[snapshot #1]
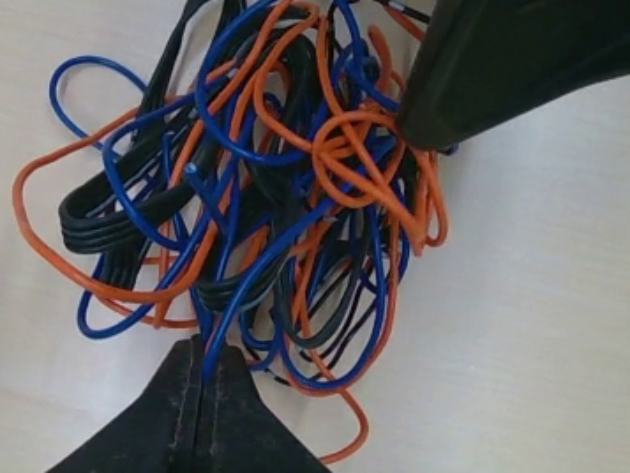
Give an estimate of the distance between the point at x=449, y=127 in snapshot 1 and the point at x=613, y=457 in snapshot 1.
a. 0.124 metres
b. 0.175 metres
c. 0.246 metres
a.
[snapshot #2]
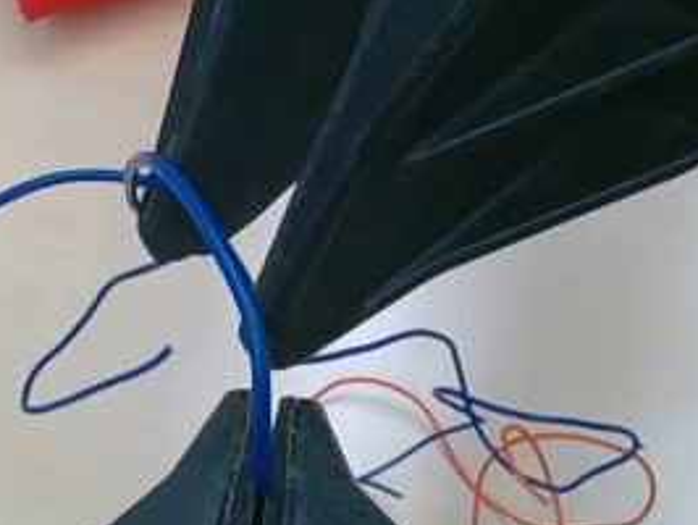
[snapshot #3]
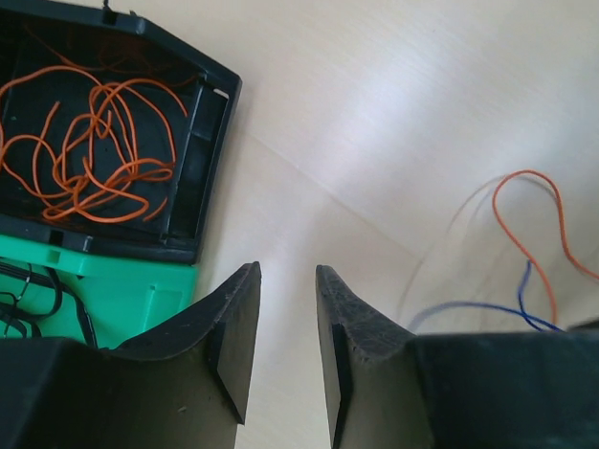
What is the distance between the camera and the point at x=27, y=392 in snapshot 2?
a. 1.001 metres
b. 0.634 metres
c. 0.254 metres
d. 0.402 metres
d.
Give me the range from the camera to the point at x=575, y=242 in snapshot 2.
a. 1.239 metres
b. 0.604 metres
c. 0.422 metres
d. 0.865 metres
c.
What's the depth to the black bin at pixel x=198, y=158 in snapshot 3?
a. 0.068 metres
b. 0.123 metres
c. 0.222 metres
c.
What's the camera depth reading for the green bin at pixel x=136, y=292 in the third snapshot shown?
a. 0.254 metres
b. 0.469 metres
a.
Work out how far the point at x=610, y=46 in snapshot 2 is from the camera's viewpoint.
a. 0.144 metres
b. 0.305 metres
a.
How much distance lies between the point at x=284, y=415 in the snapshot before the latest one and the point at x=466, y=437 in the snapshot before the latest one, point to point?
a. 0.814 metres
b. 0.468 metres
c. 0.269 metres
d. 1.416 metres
c.
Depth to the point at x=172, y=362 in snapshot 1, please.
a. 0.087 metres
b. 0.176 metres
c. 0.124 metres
c.
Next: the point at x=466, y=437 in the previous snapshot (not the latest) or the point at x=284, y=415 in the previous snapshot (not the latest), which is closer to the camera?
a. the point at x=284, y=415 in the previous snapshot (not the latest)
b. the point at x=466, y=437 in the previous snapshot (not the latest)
a.
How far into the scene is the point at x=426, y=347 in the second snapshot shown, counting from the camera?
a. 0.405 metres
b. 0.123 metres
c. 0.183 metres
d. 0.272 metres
a.
